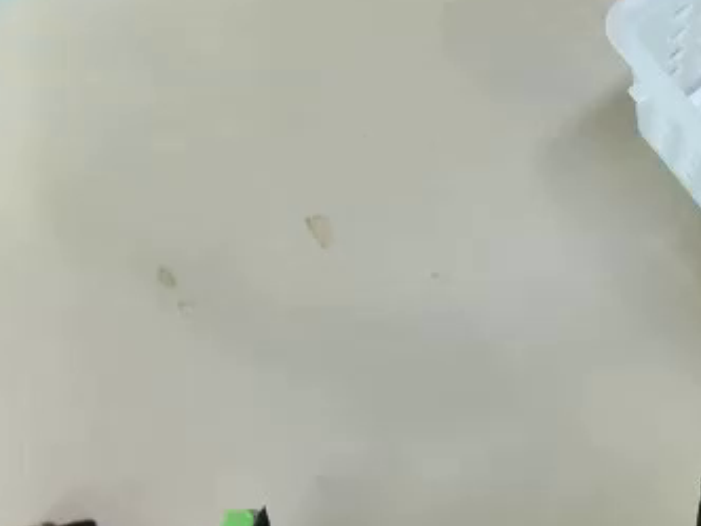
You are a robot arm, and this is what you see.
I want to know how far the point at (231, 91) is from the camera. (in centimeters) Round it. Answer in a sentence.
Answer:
Judging by eye, the point at (231, 91) is 28cm from the camera.
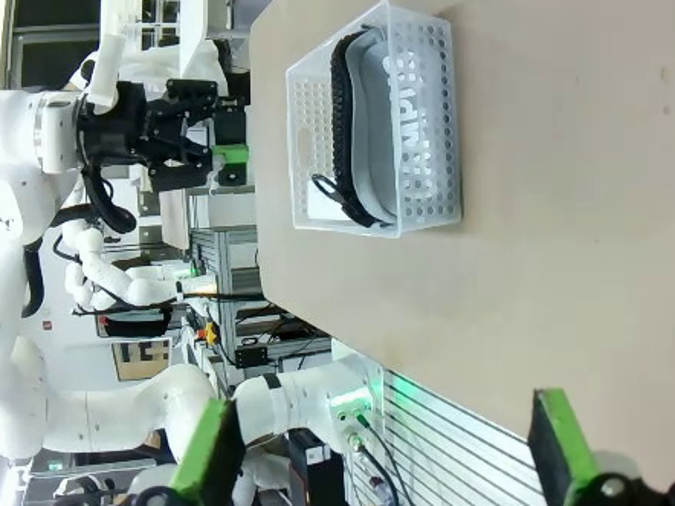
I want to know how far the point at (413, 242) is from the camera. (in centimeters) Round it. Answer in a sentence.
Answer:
Judging by eye, the point at (413, 242) is 59cm from the camera.
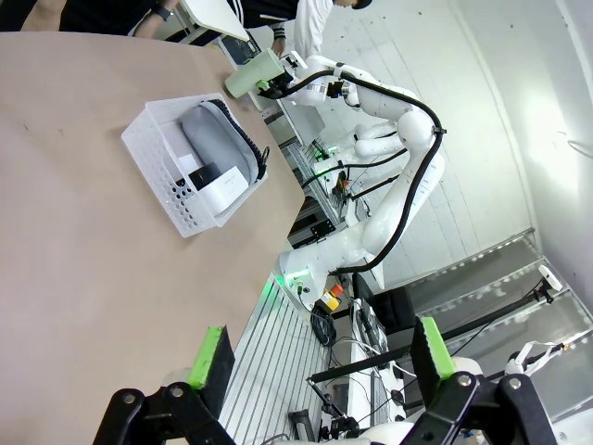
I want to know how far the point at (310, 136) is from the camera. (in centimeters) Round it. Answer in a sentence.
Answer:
Judging by eye, the point at (310, 136) is 221cm from the camera.
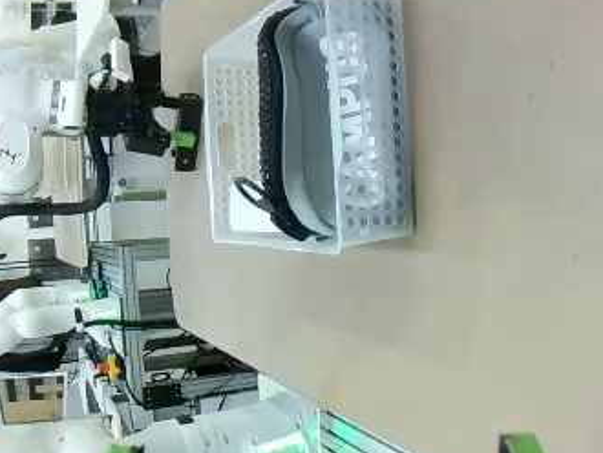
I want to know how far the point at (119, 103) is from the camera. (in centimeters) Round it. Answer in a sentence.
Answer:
Judging by eye, the point at (119, 103) is 92cm from the camera.
